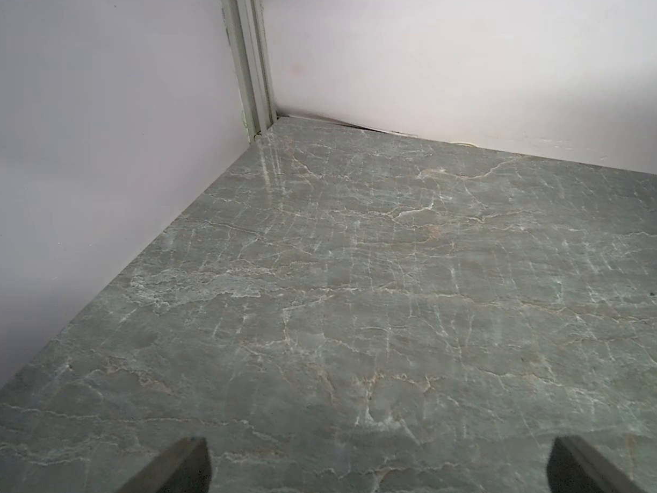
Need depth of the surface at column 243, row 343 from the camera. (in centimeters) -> 24.1 cm or so.
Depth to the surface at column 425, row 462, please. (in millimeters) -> That's 179 mm.
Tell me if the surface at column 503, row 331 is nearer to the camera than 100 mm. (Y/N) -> N.
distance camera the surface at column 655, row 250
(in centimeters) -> About 27.0 cm.
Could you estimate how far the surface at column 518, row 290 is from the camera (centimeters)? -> Roughly 25.3 cm from the viewpoint.
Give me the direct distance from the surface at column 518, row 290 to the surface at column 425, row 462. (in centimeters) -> 13.8 cm
